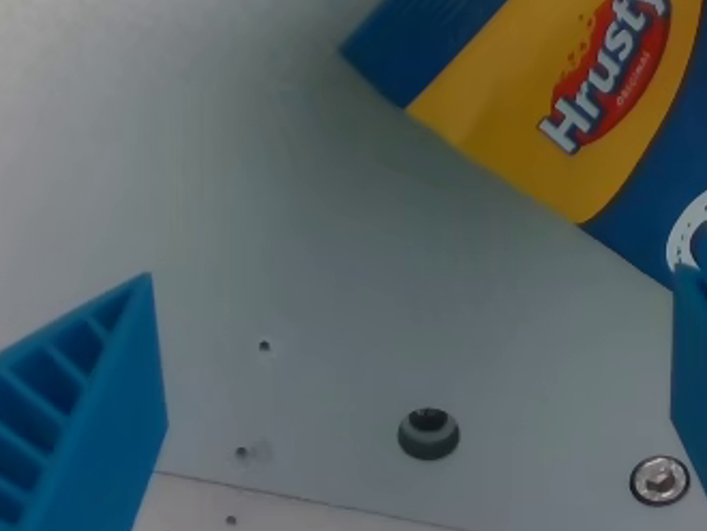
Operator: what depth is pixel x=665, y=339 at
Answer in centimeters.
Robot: About 36.7 centimeters.
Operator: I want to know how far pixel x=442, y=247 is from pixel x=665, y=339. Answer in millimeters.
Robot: They're about 70 millimeters apart.
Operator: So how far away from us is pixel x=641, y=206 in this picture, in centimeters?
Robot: It's about 31.6 centimeters away.
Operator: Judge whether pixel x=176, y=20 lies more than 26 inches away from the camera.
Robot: no
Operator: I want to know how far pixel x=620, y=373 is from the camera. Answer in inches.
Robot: 14.7 inches or so.
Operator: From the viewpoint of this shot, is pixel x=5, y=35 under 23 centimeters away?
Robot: no
